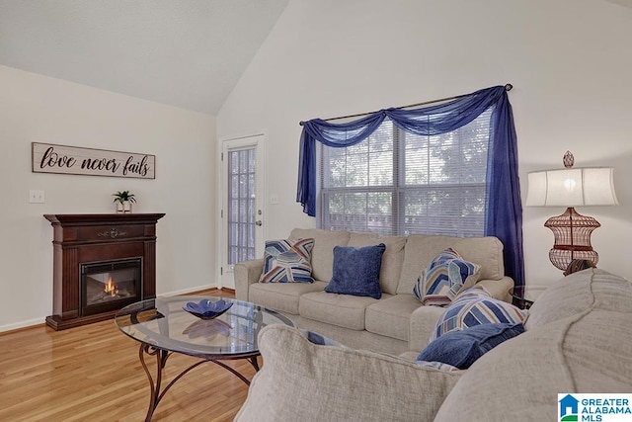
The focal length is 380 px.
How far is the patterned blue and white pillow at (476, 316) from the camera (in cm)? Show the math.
Endpoints: (433, 333), (526, 313)
Physical size ≈ 34.3 cm
Size in the image = √((526 - 433)² + (333 - 313)²) = 95 px
Distance from the camera = focal length × physical size / size in the image = 380 × 34.3 / 95 = 137.2 cm
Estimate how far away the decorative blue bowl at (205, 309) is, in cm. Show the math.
Endpoints: (183, 308), (230, 308)
Physical size ≈ 28.1 cm
Size in the image = 230 - 183 = 47 px
Distance from the camera = focal length × physical size / size in the image = 380 × 28.1 / 47 = 227.2 cm
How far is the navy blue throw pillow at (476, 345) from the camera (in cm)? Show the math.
Endpoints: (418, 355), (522, 333)
Physical size ≈ 27.1 cm
Size in the image = √((522 - 418)² + (355 - 333)²) = 106 px
Distance from the camera = focal length × physical size / size in the image = 380 × 27.1 / 106 = 97.2 cm
